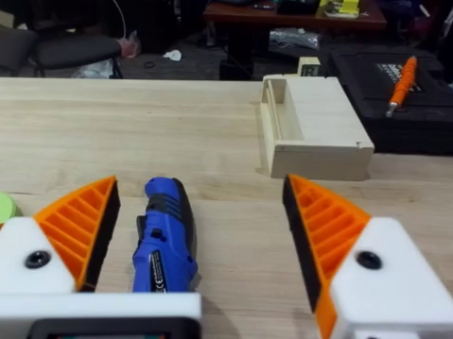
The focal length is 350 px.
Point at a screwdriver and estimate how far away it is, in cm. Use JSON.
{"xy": [163, 247], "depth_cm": 30.0}
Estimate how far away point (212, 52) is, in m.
3.15
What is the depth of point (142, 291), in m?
0.27
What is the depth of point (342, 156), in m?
0.40
